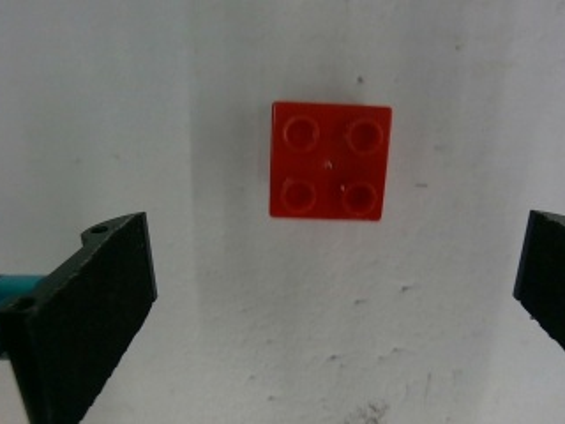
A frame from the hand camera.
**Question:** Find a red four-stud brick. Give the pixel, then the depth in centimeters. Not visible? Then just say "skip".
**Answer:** (327, 161), 9.8 cm

